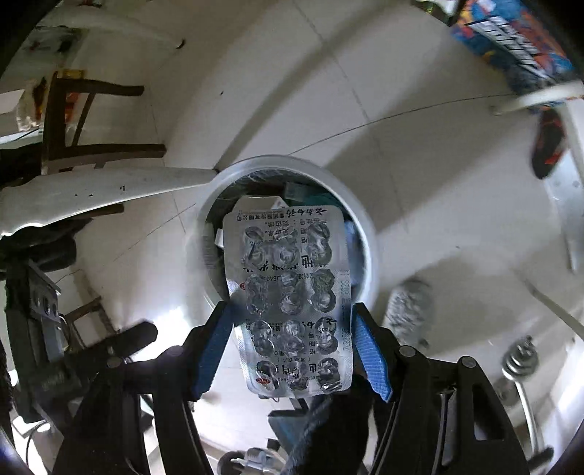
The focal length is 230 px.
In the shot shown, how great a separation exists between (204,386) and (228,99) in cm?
62.1

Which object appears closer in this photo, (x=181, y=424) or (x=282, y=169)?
(x=181, y=424)

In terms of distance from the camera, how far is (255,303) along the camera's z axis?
11.6 centimetres

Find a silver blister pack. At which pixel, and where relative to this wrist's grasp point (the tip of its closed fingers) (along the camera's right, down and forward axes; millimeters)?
[292,292], offset (0, -13, -14)

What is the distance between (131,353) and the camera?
0.316ft

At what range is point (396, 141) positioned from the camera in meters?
0.387

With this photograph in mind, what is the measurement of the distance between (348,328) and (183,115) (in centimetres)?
71.7

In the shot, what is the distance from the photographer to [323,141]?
440 mm

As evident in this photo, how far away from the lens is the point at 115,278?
3.149 ft

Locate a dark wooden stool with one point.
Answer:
[53,125]

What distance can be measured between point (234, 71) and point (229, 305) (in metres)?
0.619

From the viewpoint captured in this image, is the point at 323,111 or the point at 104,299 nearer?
the point at 323,111

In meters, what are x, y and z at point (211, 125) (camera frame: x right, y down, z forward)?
(-0.215, -0.332, 0.520)

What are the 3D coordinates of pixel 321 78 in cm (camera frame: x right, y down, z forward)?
(6.9, -38.0, 39.6)

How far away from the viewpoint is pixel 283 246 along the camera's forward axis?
0.117 metres

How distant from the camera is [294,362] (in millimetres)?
113

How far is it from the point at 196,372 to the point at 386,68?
567 mm

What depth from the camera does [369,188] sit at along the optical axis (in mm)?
434

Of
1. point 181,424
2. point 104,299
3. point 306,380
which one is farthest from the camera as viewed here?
point 104,299
